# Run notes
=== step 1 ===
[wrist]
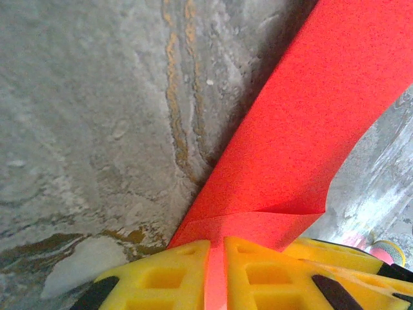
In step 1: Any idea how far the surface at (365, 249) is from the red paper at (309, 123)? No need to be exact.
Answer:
Roughly 452 mm.
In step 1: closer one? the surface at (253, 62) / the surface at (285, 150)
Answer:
The surface at (253, 62) is closer to the camera.
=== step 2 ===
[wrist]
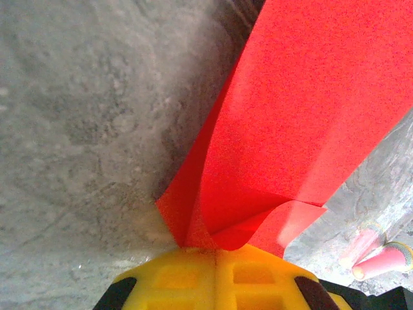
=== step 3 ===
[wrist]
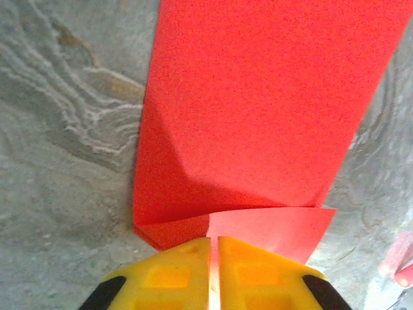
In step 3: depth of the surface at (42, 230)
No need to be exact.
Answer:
Roughly 60 mm from the viewpoint.
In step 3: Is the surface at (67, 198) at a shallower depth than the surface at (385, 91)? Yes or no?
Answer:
yes
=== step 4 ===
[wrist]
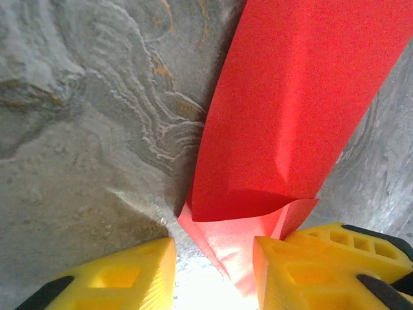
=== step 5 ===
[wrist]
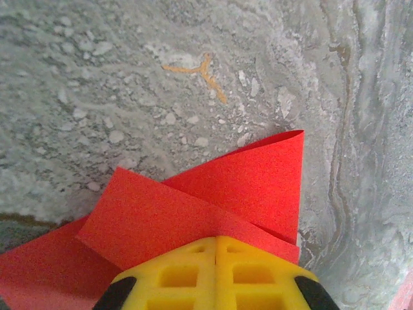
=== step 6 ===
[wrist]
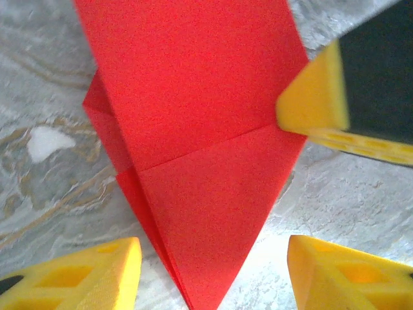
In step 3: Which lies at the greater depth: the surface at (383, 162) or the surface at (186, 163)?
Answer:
That's the surface at (383, 162).
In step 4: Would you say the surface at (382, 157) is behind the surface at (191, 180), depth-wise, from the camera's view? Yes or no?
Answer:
yes
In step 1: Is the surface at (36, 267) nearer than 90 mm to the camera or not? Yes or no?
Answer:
yes
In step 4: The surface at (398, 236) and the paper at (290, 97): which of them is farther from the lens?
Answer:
The more distant is the surface at (398, 236).
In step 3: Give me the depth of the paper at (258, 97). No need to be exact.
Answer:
Maybe 81 mm.
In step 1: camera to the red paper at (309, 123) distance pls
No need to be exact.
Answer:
Roughly 91 mm.
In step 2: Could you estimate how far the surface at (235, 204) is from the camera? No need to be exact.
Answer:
84 mm.
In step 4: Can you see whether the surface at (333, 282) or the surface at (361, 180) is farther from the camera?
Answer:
That's the surface at (361, 180).
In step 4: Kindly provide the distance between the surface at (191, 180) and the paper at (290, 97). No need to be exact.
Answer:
approx 45 mm
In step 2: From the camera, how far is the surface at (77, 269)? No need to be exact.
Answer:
Maybe 61 mm.
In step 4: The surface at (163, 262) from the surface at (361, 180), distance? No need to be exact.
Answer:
Approximately 187 mm.
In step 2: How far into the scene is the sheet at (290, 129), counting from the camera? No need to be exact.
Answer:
77 mm from the camera.
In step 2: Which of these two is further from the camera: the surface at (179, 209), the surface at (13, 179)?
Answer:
The surface at (179, 209), I'd say.
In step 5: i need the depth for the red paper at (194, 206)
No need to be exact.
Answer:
Depth: 79 mm.
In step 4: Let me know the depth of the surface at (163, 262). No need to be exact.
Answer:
It's roughly 73 mm from the lens.
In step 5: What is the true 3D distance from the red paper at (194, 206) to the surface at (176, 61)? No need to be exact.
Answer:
Straight line: 43 mm.
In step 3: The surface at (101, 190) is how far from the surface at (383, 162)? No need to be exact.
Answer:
It's about 175 mm.
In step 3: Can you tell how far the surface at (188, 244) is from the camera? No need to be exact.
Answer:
The surface at (188, 244) sits about 82 mm away.
